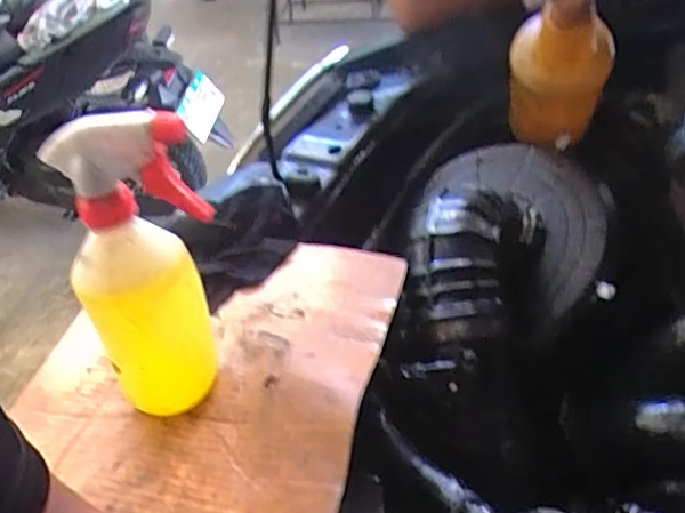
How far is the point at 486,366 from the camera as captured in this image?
494mm

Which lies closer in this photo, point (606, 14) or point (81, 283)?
point (81, 283)

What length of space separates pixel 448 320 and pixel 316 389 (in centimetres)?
13.8

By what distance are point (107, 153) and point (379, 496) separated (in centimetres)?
28.6

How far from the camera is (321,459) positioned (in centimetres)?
39.8

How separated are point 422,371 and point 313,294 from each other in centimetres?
10.6

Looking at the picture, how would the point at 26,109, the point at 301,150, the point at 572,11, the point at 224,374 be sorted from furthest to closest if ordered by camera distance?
the point at 26,109, the point at 301,150, the point at 572,11, the point at 224,374

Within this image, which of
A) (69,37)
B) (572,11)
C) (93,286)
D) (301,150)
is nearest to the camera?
(93,286)

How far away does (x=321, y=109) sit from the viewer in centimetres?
80.7

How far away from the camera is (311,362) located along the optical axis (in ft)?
1.495

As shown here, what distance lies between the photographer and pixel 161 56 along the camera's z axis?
194.0 cm

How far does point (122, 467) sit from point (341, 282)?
0.709 feet

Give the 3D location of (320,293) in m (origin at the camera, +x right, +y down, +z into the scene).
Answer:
(-0.018, 0.030, 0.518)

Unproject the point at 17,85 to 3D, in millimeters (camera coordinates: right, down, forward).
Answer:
(-975, -514, 1896)

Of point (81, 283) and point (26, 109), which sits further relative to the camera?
point (26, 109)

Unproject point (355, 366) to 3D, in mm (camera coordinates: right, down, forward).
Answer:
(9, 76, 445)

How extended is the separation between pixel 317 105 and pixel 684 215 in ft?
1.422

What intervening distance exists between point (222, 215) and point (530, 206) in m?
0.302

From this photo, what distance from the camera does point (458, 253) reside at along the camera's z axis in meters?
0.540

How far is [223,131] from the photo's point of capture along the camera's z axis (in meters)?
2.037

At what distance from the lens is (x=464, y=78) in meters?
0.723

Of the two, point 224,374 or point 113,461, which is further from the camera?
point 224,374

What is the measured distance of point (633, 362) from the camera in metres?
0.549
